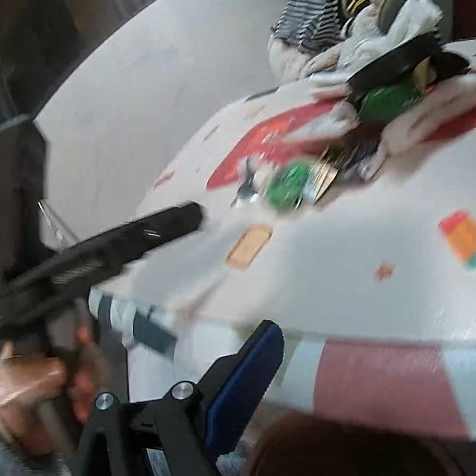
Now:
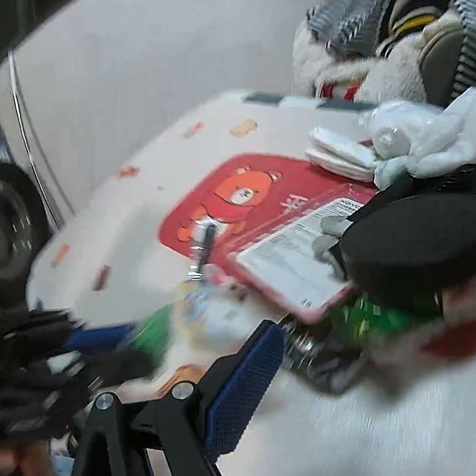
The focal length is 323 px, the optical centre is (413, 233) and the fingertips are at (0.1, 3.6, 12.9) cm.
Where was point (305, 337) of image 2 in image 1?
[338, 160]
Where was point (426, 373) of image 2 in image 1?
[432, 152]
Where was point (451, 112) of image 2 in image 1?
[399, 17]
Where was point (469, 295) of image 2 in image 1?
[440, 89]
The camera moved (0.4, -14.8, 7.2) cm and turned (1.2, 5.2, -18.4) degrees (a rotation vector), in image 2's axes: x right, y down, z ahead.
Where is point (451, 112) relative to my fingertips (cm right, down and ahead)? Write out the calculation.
Match in image 1: (399, 17)
Lens distortion: too large to triangulate
Depth by eye ≈ 26.1 cm
Right of the camera ≈ 3.2 cm
Down from the camera ≈ -10.3 cm
Offset = (right, down, depth) − fingertips = (3.2, -10.3, 26.1) − (0.1, 3.6, 12.9) = (3.1, -13.9, 13.2) cm
Between the fingers? no
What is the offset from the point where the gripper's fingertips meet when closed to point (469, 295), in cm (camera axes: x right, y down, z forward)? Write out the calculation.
Match in image 1: (440, 89)
Lens distortion: too large to triangulate
Depth by eye ≈ 19.2 cm
Right of the camera = (x − centre x) × depth ÷ focal length = (469 − 413) × 19.2 ÷ 323 = 3.3 cm
Down from the camera = (y − centre y) × depth ÷ focal length = (295 − 233) × 19.2 ÷ 323 = 3.7 cm
Offset = (right, down, depth) − fingertips = (3.3, 3.7, 19.2) − (0.1, 3.6, 12.9) = (3.2, 0.1, 6.3) cm
Between the fingers? no
